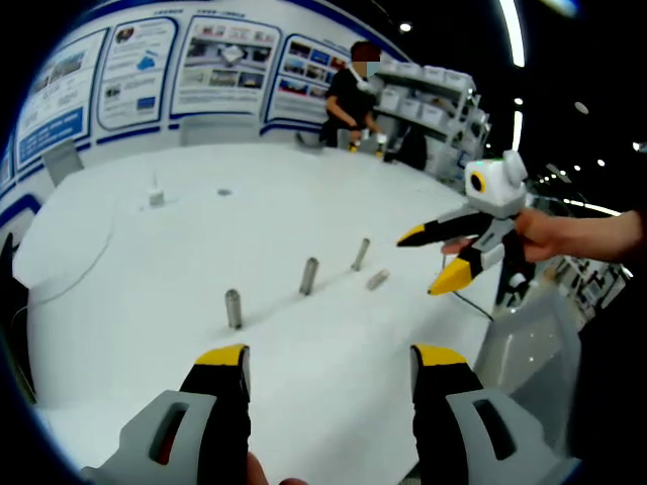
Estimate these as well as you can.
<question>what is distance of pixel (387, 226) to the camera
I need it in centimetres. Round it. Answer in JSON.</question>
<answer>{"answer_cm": 53}</answer>
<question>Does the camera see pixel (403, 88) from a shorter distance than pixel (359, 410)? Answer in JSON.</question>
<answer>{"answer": false}</answer>
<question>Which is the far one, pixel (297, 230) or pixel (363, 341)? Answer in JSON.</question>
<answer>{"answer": "pixel (297, 230)"}</answer>
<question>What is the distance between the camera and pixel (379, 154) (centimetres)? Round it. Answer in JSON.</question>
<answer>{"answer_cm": 156}</answer>
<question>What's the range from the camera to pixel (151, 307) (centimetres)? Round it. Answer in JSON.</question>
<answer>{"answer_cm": 19}</answer>
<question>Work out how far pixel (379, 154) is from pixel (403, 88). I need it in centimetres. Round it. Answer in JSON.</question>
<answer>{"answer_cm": 205}</answer>
